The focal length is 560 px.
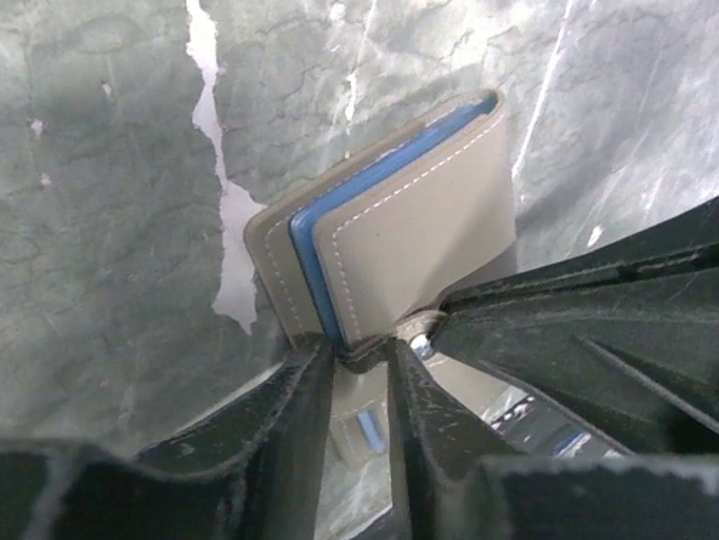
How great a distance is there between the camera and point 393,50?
0.456 ft

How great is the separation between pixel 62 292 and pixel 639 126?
0.230 meters

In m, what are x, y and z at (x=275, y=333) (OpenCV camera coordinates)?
(-0.022, 0.017, 0.148)

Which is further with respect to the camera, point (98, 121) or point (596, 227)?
point (596, 227)

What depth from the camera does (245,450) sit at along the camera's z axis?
0.075 metres

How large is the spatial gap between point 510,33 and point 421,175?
6.2cm

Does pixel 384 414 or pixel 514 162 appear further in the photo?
pixel 514 162

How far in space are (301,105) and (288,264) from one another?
36 millimetres

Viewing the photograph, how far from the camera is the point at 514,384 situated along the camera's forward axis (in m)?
0.152

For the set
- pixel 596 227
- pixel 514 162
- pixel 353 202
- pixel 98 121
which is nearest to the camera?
pixel 98 121

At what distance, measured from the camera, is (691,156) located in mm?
290

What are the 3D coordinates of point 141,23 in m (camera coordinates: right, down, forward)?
(-0.039, -0.044, 0.101)

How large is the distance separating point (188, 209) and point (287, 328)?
4.3 centimetres

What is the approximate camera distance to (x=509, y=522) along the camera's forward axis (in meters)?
0.032

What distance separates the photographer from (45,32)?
93 millimetres

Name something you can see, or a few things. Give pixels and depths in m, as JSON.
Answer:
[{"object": "card holder", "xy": [417, 228], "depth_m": 0.141}]

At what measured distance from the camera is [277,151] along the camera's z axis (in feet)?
0.422

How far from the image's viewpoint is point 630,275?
5.34 inches
